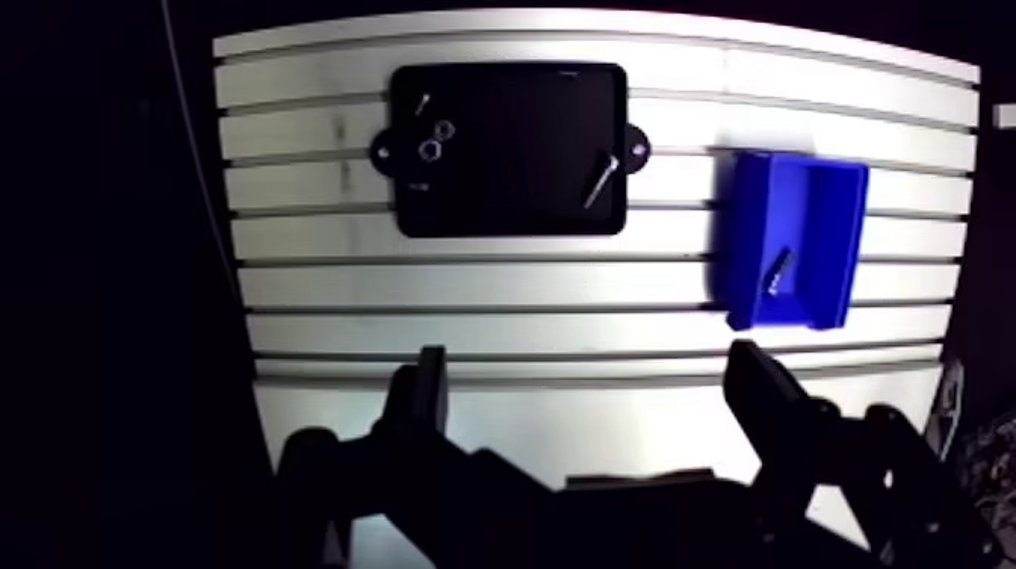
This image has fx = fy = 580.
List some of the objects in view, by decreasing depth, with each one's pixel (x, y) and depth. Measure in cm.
- blue plastic bin: [792, 241]; 50.7 cm
- small metal screw: [430, 150]; 49.1 cm
- black plastic tray: [517, 149]; 49.0 cm

